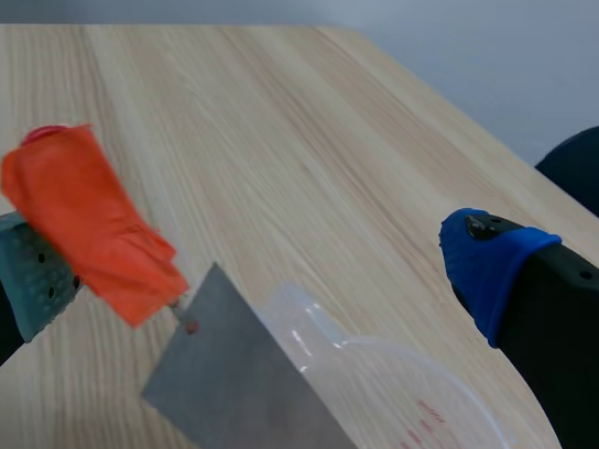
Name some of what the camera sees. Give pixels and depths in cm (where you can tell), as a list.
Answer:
- long grey metal strip [244,402]
- clear plastic measuring beaker [420,402]
- orange-red tape tag [84,227]: 9.5 cm

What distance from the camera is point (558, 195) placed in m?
0.432

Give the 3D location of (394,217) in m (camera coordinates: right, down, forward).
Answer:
(0.080, -0.006, 0.359)

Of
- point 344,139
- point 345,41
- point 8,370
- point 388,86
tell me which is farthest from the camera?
point 345,41

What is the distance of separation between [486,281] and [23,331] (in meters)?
0.103

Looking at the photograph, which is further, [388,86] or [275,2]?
[275,2]

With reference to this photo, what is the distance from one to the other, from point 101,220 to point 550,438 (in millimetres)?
270

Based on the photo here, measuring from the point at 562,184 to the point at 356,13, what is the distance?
386 millimetres

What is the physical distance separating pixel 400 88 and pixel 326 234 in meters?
0.297

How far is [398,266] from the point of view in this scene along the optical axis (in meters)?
0.320

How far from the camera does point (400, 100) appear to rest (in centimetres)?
51.7

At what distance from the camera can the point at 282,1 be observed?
0.637m

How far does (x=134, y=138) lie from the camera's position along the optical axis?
14.59 inches

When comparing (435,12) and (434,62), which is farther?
(434,62)

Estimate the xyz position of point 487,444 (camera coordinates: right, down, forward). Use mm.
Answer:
(66, 78, 152)

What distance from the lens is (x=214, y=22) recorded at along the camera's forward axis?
2.156 ft

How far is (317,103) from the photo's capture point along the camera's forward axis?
0.472 meters

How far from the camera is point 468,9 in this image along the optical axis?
2.022 ft
